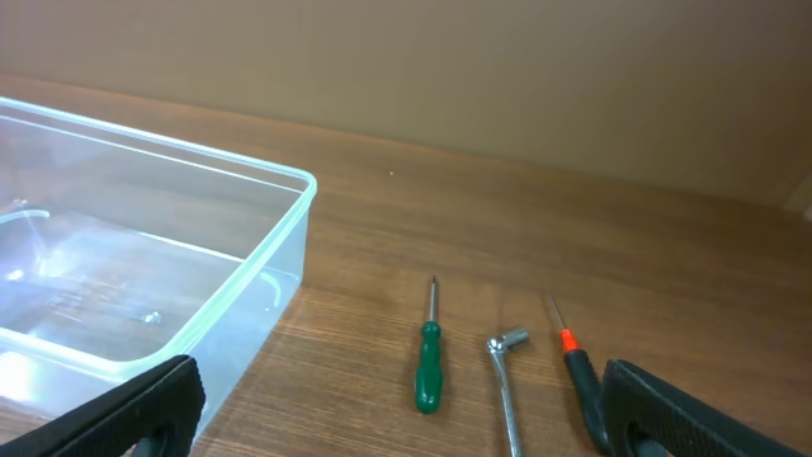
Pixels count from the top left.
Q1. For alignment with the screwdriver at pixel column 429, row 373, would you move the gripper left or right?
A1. right

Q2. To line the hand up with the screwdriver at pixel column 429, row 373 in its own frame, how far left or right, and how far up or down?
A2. right by 17mm, down by 135mm

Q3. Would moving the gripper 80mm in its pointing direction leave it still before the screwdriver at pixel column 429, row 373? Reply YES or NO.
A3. YES

